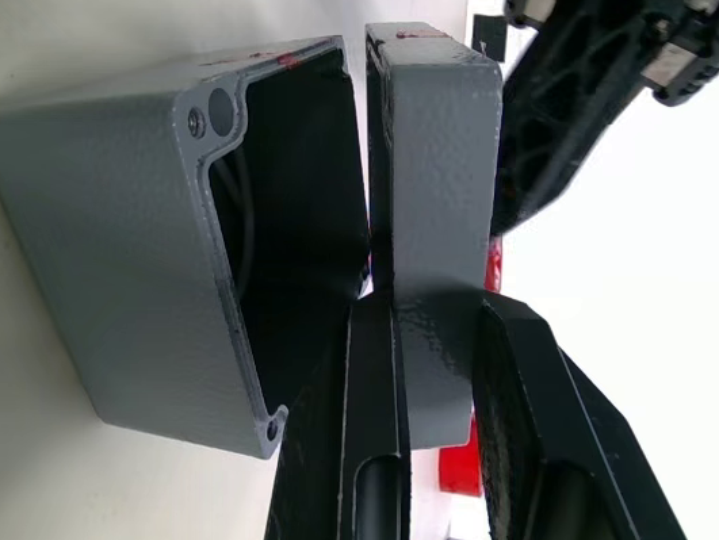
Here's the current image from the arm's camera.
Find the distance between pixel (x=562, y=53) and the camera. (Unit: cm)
12.8
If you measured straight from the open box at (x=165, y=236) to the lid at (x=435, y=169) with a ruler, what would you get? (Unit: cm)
4.3
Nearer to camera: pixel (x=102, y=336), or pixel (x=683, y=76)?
pixel (x=102, y=336)
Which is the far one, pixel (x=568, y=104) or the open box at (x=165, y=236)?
pixel (x=568, y=104)
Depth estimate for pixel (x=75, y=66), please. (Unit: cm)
9.6
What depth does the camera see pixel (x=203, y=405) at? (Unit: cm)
9.9
